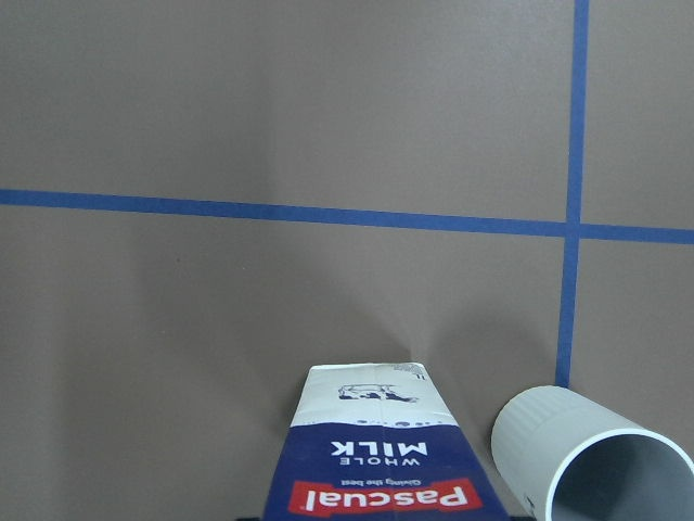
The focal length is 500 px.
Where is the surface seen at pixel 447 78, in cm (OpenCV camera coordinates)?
(6.6, -12.2, 33.3)

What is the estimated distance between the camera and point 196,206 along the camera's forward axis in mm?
327

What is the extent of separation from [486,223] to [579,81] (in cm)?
11.3

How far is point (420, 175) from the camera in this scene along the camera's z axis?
33.4 cm

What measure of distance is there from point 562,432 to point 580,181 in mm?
166

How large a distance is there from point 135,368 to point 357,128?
21.4cm

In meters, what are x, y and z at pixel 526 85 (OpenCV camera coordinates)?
(0.119, -0.118, 0.335)

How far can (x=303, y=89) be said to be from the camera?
32.8 centimetres

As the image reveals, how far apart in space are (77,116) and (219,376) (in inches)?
7.50

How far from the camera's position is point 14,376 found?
1.073 feet

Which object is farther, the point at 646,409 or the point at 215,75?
the point at 646,409

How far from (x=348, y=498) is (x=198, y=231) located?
0.210 m

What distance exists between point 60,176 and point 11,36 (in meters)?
0.094

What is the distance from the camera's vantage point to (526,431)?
11.69 inches

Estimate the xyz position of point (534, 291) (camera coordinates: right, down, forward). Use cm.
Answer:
(12.6, 1.9, 34.0)

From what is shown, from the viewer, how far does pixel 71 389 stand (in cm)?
32.9

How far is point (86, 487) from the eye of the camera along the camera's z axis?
0.331 metres

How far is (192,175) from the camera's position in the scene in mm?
327

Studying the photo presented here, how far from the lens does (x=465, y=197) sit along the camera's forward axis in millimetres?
336
